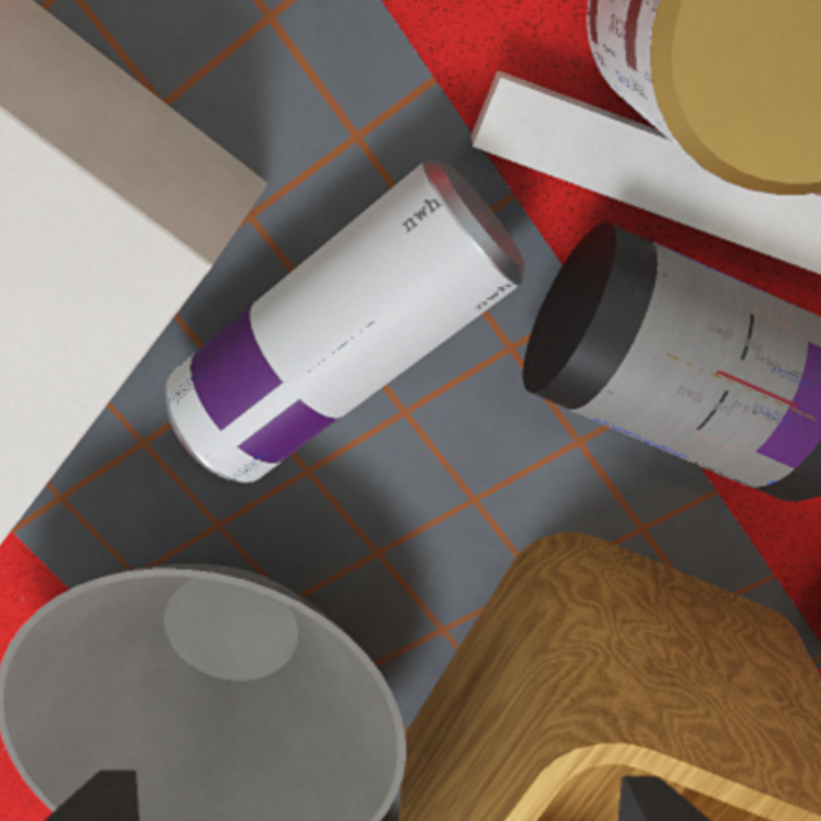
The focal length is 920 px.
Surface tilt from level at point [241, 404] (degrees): 14
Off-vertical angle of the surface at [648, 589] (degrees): 0
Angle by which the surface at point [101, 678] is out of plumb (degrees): 38
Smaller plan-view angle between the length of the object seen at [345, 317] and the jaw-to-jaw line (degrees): 41
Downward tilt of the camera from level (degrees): 62
